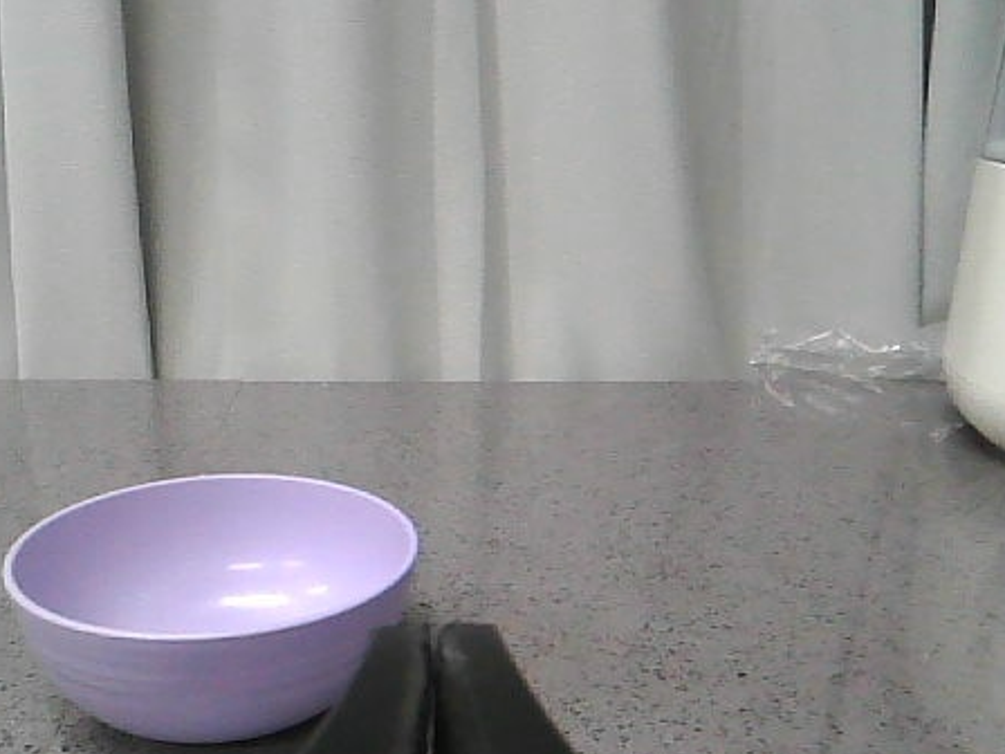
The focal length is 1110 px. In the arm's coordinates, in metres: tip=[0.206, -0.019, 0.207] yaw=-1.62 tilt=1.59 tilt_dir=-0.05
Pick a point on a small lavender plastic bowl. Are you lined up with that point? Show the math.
Small lavender plastic bowl: at (200, 609)
Going straight down, the gripper lands: below the image
Offset right in the image ~ -0.079 m
Offset up in the image ~ 0.263 m
Image right, in the arm's axes = (cos(yaw), sin(yaw)) = (cos(-1.62), sin(-1.62)) = (-0.049, -0.999)
Image up, in the arm's axes = (-sin(yaw), cos(yaw)) = (0.999, -0.049)
Move = offset right * image right + offset up * image up = -0.079 * (-0.049, -0.999) + 0.263 * (0.999, -0.049) = (0.267, 0.066) m
Goal = tip + move = (0.206, -0.019) + (0.267, 0.066) = (0.473, 0.047) m
Length of the move = sqrt(0.267**2 + 0.066**2) = 0.275 m
Lined up (within 0.02 m)? 0.275 >= 0.02, so no
